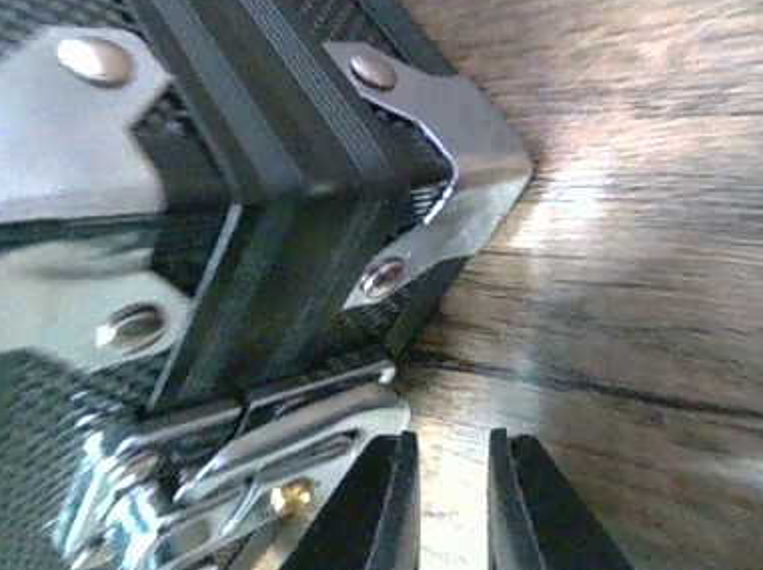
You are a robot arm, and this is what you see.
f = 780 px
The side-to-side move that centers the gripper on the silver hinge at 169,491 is 1.2 inches left.
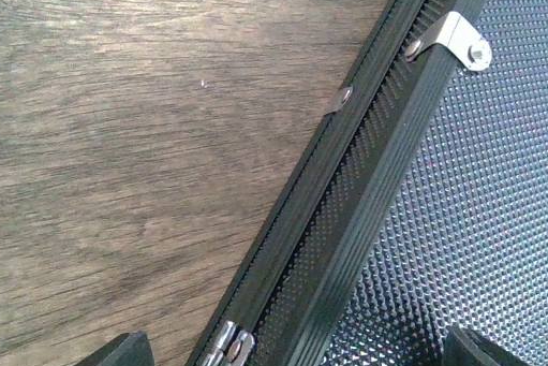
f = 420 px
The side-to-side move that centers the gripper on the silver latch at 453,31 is 1.5 inches right.
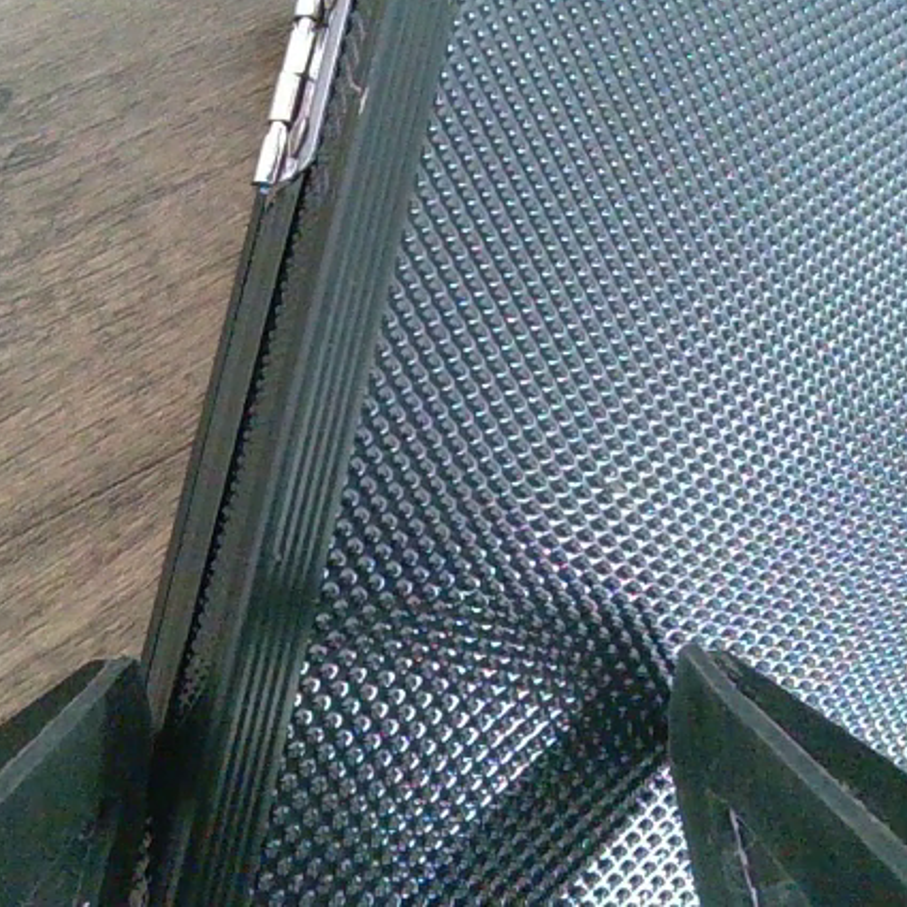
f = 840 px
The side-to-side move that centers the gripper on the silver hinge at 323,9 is 0.5 inches left.
